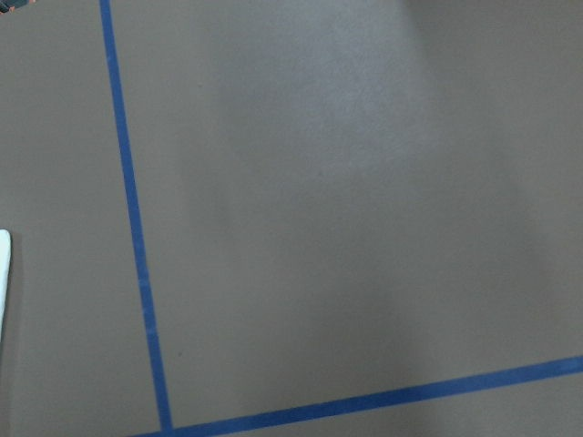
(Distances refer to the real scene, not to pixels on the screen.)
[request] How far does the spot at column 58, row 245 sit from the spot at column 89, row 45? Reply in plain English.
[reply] 18.1 centimeters
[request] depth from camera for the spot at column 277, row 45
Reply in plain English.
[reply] 34.1 centimeters or so.
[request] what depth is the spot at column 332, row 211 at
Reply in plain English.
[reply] That's 31.2 centimeters.
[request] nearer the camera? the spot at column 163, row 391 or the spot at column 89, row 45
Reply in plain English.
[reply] Should be the spot at column 163, row 391.
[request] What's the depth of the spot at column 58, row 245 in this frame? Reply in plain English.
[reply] The camera is 35.7 centimeters from the spot at column 58, row 245.
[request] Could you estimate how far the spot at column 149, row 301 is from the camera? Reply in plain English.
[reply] The depth is 33.2 centimeters.
